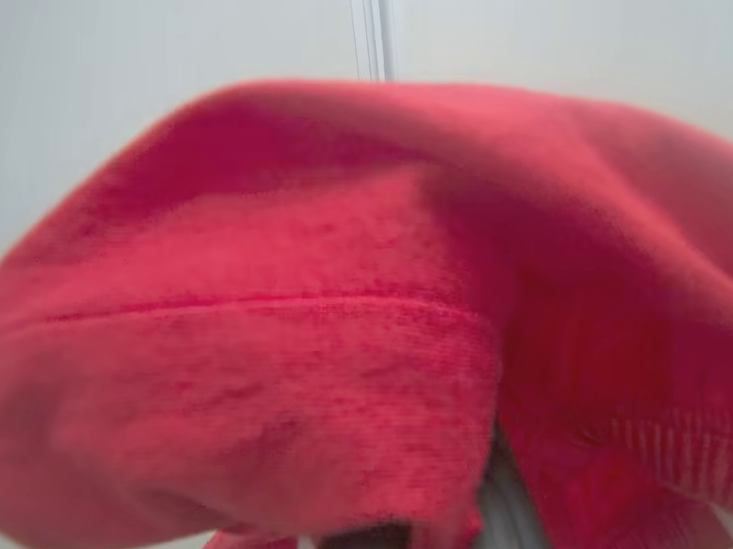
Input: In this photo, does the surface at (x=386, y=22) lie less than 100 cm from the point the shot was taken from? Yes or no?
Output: yes
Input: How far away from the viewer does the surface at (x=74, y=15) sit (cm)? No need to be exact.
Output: ~70 cm
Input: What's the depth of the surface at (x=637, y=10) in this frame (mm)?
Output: ~794 mm
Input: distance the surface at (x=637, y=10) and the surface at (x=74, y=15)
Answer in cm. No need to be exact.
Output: ~82 cm
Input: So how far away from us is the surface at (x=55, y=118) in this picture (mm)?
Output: ~700 mm
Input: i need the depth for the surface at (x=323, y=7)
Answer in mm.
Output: ~774 mm
